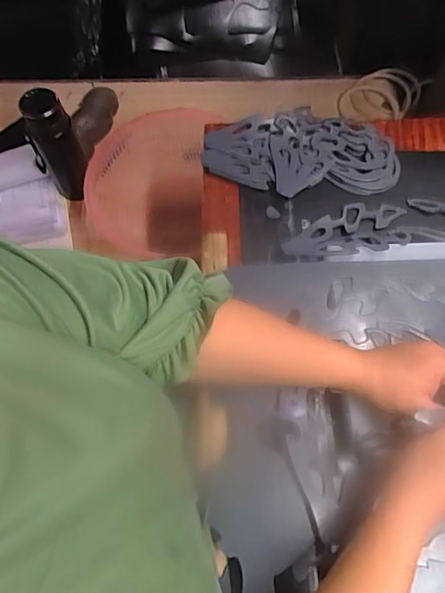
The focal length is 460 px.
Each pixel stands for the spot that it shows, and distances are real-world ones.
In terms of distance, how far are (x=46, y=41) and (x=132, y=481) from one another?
1.340 meters

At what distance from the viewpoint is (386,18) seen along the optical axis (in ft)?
4.744

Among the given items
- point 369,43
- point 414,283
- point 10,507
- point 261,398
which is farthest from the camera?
point 369,43

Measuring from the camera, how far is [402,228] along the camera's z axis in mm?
576

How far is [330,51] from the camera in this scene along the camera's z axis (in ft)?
4.413

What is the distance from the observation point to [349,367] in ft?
1.400

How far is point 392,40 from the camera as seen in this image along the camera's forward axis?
1483mm

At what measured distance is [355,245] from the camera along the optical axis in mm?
541

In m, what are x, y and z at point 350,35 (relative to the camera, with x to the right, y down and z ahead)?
(0.427, -0.872, 1.545)

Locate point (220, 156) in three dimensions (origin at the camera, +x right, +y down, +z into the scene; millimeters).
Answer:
(-2, -193, 636)

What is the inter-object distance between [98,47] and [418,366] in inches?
49.02

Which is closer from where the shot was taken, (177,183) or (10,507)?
(10,507)

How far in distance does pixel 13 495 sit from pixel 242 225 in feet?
1.545

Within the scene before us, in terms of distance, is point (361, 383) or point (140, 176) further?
point (140, 176)

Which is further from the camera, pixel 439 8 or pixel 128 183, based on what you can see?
pixel 439 8

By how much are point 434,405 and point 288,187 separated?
0.330 meters

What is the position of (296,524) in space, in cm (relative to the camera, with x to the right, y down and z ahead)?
(6.6, 20.4, 41.5)

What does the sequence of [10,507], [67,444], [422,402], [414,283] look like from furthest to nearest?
1. [414,283]
2. [422,402]
3. [67,444]
4. [10,507]

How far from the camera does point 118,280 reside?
359mm

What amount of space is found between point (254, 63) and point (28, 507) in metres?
1.294

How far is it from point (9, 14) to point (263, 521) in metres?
1.507

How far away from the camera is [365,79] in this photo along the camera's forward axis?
1.042 meters

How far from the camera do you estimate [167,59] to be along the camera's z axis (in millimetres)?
1269
